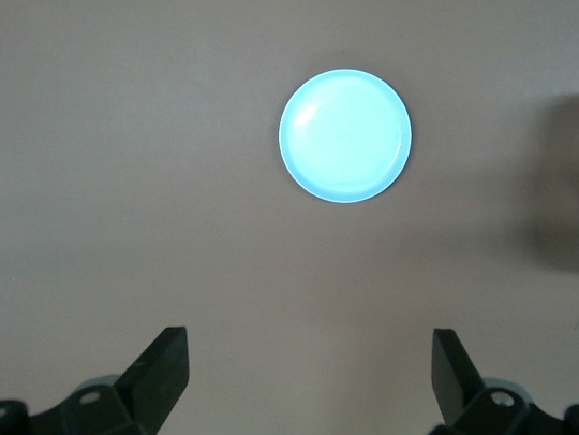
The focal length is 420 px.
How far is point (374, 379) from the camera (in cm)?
64.9
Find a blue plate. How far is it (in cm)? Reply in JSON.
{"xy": [345, 125], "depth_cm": 59.2}
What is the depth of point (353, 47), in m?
0.581
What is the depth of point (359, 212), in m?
0.613
